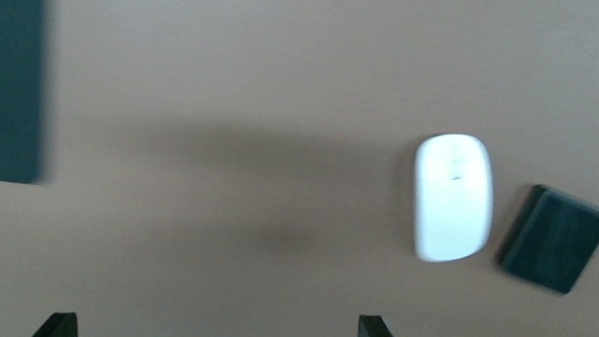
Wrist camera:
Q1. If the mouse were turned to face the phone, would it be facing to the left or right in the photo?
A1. right

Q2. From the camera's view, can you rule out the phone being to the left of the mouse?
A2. yes

